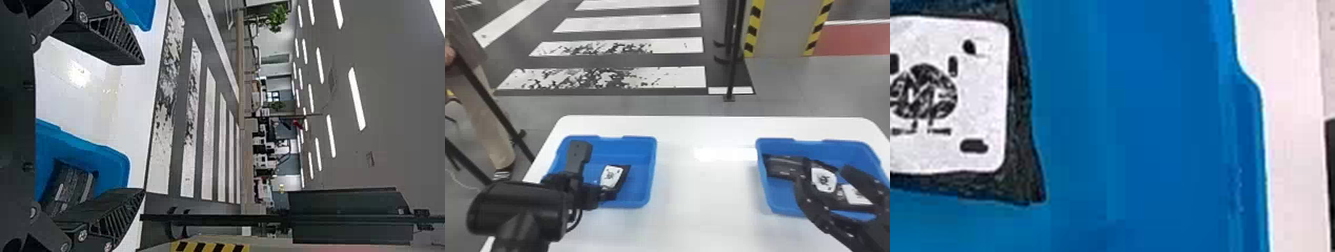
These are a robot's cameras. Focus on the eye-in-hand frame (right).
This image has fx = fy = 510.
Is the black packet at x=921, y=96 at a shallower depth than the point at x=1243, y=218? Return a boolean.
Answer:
True
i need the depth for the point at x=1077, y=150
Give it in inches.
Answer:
10.6 in
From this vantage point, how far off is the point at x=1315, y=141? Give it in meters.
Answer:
0.404 m
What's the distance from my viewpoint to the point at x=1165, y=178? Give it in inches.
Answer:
10.0 in
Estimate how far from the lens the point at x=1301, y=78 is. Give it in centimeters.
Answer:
38.9 cm
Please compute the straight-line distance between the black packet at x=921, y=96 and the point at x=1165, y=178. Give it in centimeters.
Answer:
12.5 cm
